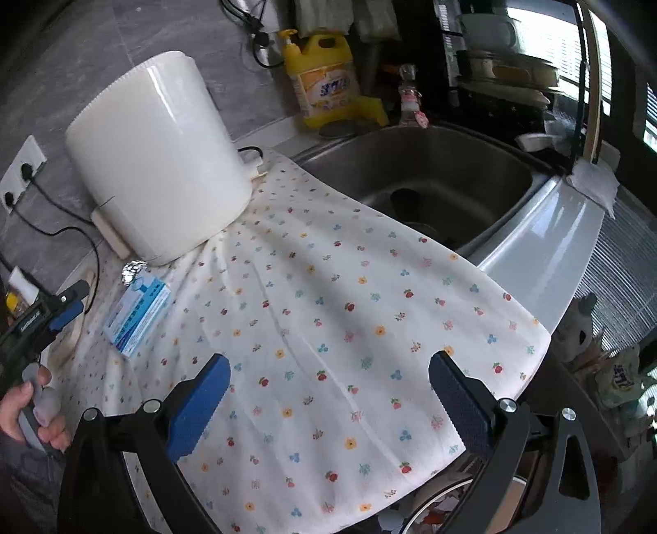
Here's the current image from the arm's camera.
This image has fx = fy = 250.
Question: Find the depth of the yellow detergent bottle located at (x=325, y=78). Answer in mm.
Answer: The camera is 384 millimetres from the yellow detergent bottle located at (x=325, y=78).

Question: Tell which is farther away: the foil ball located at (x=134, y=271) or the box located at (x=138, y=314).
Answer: It would be the foil ball.

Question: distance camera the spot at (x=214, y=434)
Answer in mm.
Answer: It's roughly 158 millimetres from the lens.

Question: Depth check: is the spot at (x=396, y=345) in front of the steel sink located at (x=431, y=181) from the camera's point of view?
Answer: Yes.

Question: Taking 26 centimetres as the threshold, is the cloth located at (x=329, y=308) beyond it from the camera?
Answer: No.

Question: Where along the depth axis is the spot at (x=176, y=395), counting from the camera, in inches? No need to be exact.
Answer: The depth is 3 inches.

